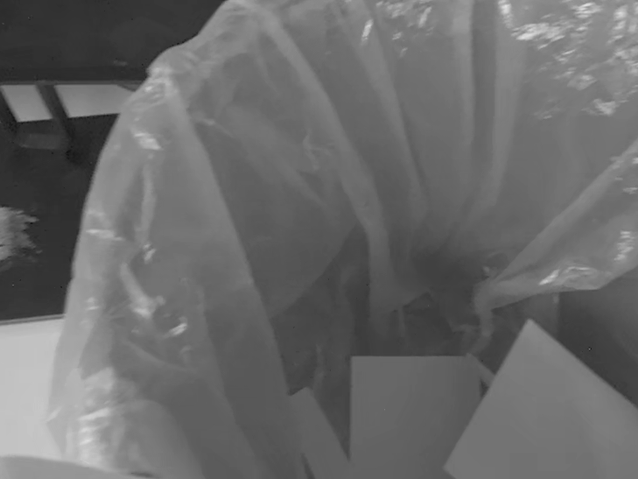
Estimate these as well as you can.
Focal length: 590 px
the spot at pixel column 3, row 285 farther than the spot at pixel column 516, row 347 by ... 17.5 cm
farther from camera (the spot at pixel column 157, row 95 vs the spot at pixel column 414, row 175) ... the spot at pixel column 414, row 175
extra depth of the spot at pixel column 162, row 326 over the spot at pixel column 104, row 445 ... 2.2 cm
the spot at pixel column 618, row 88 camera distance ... 22.8 cm
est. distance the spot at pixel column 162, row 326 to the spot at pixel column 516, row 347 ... 17.9 cm
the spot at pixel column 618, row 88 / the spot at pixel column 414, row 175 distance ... 9.4 cm
